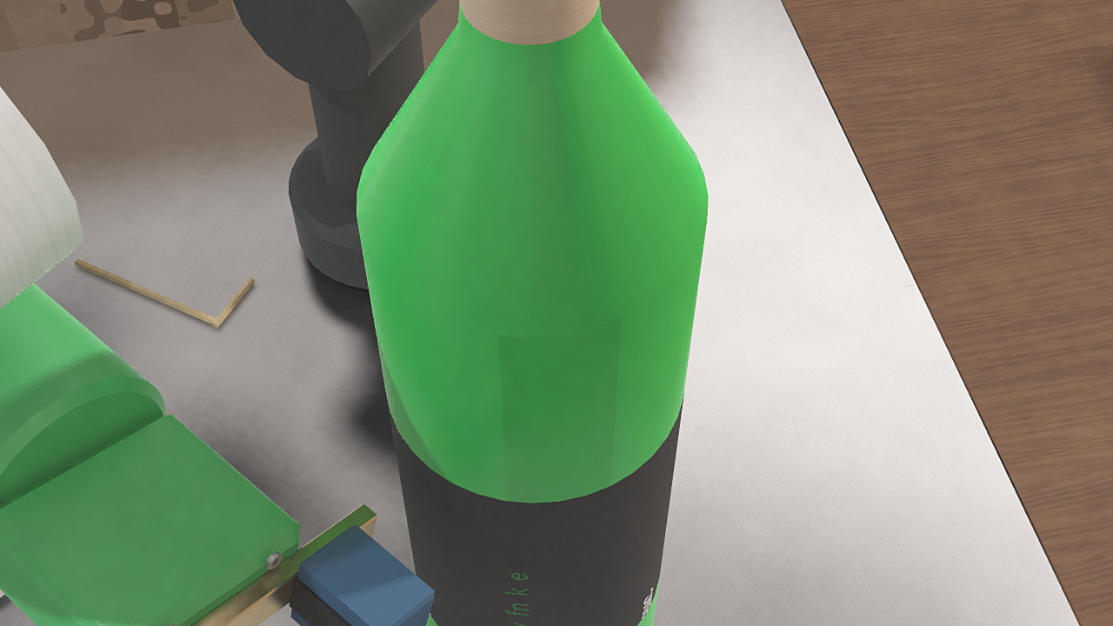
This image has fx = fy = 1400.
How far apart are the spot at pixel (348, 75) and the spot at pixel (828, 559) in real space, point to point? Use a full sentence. The real-world distance between the spot at pixel (348, 75) and the spot at pixel (828, 559) is approximately 262mm.
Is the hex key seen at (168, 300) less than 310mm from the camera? No
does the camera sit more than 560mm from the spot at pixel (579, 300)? No
